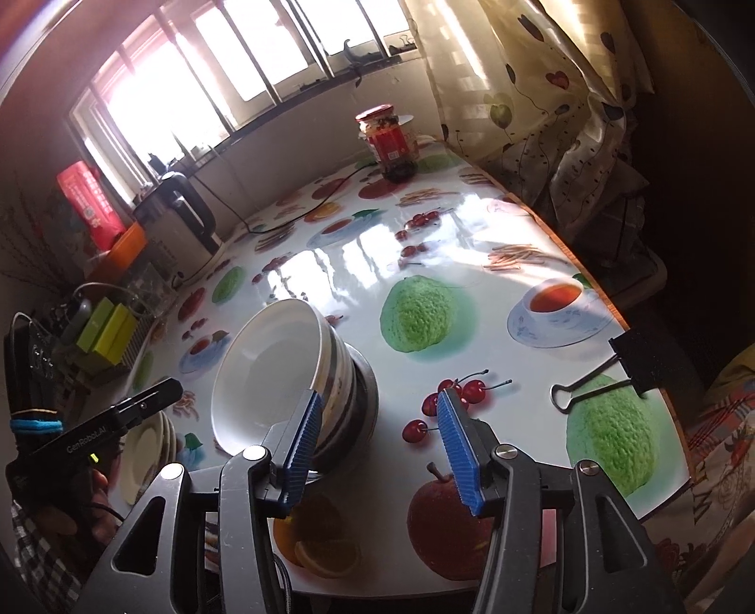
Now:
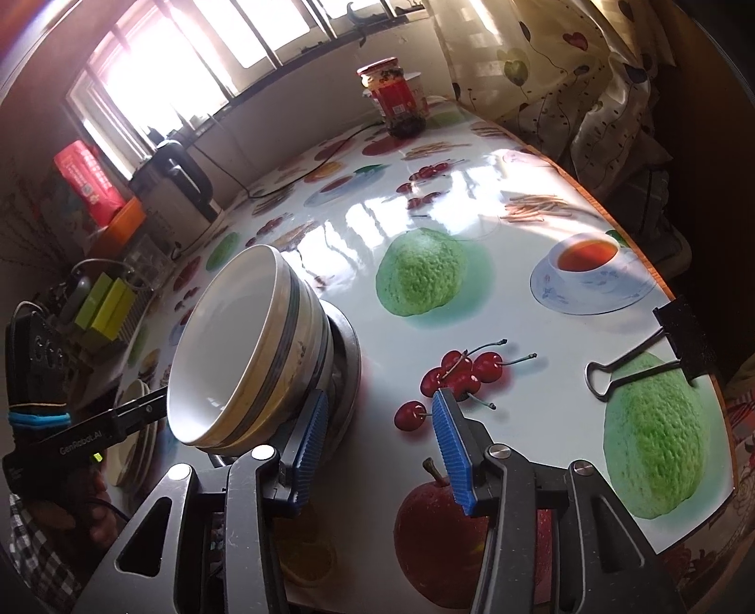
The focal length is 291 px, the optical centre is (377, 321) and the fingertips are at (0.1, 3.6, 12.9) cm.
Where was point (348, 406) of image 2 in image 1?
[369, 425]
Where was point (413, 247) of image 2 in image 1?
[410, 293]
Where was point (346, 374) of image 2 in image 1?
[366, 401]
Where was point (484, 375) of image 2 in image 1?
[471, 398]
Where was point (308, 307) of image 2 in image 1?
[341, 350]
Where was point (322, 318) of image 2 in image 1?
[349, 357]
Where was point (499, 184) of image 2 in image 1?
[484, 234]
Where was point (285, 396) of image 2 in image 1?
[326, 419]
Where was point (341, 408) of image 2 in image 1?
[364, 426]
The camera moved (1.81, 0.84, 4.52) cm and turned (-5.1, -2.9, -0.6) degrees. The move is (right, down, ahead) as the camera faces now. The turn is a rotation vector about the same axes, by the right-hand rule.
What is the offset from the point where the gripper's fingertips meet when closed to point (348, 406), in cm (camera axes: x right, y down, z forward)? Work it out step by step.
Match in image 1: (369, 425)
Lens distortion: small
With the camera's turn undone = (369, 425) rotated by (5.1, 2.9, 0.6) degrees = (383, 397)
Parallax in x = 383 - 348 = 35 px
Pixels from centre = 383 - 377 = 6 px
Depth = (focal length · move right - pixels from centre · move ahead) / parallax = (291 · 1.81 - 6 · 4.52) / 35 = (526.71 - 27.12) / 35 = 499.59 / 35 = 14.3 cm
Right of the camera ≈ -1.5 cm
Down from the camera ≈ 4.4 cm
From the fingertips = (right, down, depth) - fingertips = (-1.5, 4.4, 14.3) - (0.1, 3.6, 12.9) = (-1.6, 0.8, 1.4) cm
Would the fingertips close on that exact spot? maybe
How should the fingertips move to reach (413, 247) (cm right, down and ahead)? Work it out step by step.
Match in image 1: (410, 293)
Lens distortion: small
With the camera's turn undone = (410, 293) rotated by (5.1, 2.9, 0.6) degrees = (426, 267)
Parallax in y = 267 - 247 = 20 px
Pixels from centre = 267 - 321 = -54 px
Depth = (focal length · move down - pixels from centre · move ahead) / parallax = (291 · 0.84 - (-54) · 4.52) / 20 = (244.44 - (-244.08)) / 20 = 488.52 / 20 = 24.4 cm
Right of the camera = (x - centre x) · depth / focal length = (413 - 377) · 24.4 / 291 = 3.0 cm
Down from the camera = (y - centre y) · depth / focal length = (247 - 321) · 24.4 / 291 = -6.2 cm
From the fingertips = (right, down, depth) - fingertips = (3.0, -6.2, 24.4) - (0.1, 3.6, 12.9) = (2.9, -9.8, 11.5) cm
Would the fingertips close on that exact spot? no
